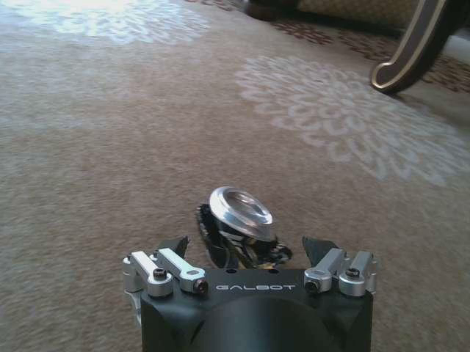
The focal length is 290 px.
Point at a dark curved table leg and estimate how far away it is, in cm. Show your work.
Position in the image: (436, 20)
Edges: (404, 33), (437, 55)
Span in the image = sqrt((437 - 404)^2 + (55 - 33)^2) = 40 px
Physical span: about 7.7 cm
Depth = focal length * physical span / span in the image = 290 * 7.7 / 40 = 55.8 cm
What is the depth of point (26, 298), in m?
0.183
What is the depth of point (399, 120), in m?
0.537
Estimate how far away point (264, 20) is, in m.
0.928
